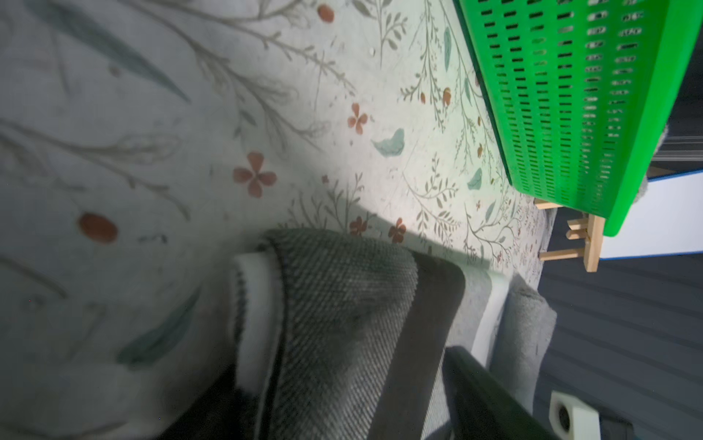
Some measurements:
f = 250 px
**Question:** Say which is nearer to the lens: the spot at pixel (143, 272) or the spot at pixel (506, 244).
a: the spot at pixel (143, 272) b: the spot at pixel (506, 244)
**Answer:** a

**Question:** Am I right that the spot at pixel (498, 131) is closer to the camera than the spot at pixel (64, 390), or not?
a: Yes b: No
**Answer:** b

**Question:** Estimate the depth separation of the spot at pixel (521, 124) relative to the spot at pixel (574, 119).
a: 56 millimetres b: 32 millimetres
**Answer:** b

